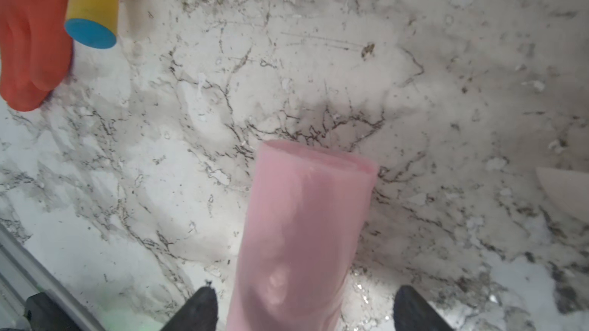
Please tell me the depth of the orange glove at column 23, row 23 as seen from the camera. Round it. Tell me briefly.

About 8 in from the camera.

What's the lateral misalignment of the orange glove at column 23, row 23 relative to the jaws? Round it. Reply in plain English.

9 in to the left to line up with the orange glove at column 23, row 23.

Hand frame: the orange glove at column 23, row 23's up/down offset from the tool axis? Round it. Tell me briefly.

A correction of 3 in up.

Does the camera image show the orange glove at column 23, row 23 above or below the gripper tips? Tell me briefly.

The orange glove at column 23, row 23 appears above the gripper tips in the camera image.

